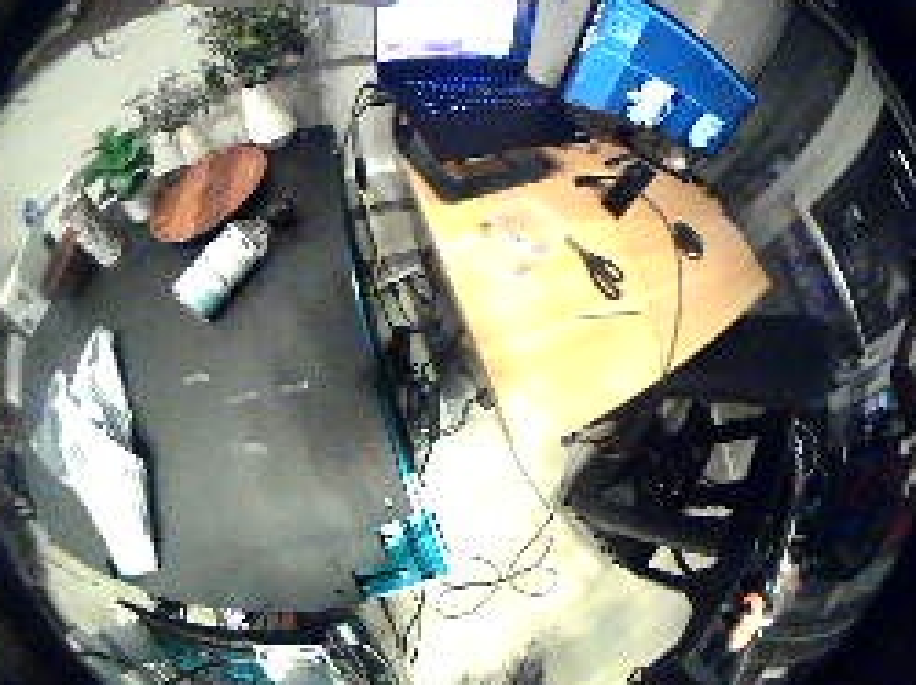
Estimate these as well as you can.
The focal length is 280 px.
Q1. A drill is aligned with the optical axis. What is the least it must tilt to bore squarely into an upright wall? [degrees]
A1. 67

